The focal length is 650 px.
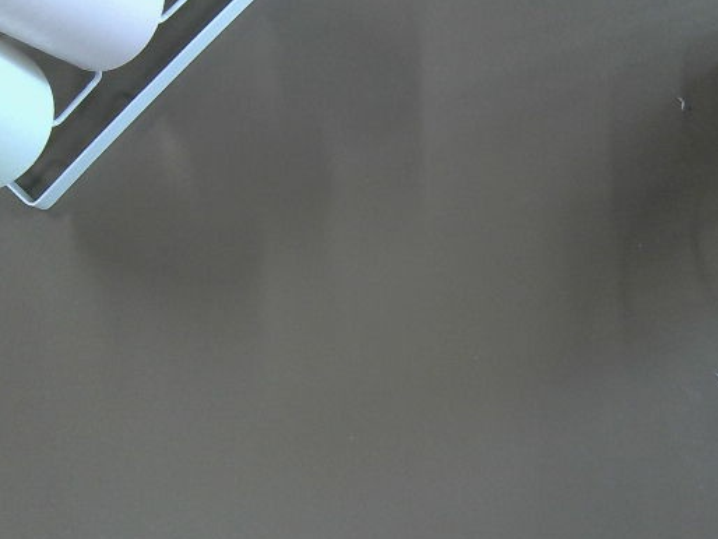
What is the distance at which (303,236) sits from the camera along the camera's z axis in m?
0.395

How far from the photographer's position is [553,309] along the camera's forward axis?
38.0 centimetres

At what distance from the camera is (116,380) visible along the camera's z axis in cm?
39.4

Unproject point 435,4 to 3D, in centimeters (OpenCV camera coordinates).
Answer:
(4.7, -16.2, 40.2)

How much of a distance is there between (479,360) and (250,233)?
0.157 m

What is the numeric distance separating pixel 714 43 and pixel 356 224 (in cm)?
24.3

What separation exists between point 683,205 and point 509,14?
0.515 ft

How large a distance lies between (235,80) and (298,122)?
47 mm

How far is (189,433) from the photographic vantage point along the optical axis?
0.389 meters

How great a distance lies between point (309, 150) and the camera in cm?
39.9

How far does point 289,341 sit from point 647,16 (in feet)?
0.963

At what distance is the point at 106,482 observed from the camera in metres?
0.389

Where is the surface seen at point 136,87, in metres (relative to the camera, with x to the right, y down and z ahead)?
(-0.135, -0.111, 0.406)

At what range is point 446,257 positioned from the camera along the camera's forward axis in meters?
0.388

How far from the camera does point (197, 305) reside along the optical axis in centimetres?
39.5

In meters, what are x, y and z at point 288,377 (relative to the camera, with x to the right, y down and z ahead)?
(-0.042, 0.065, 0.388)

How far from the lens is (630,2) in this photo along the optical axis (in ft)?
1.292

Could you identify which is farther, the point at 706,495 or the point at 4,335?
the point at 4,335

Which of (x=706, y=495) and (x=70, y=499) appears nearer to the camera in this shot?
(x=706, y=495)

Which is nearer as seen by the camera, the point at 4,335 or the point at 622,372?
the point at 622,372

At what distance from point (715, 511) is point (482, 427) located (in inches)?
5.66
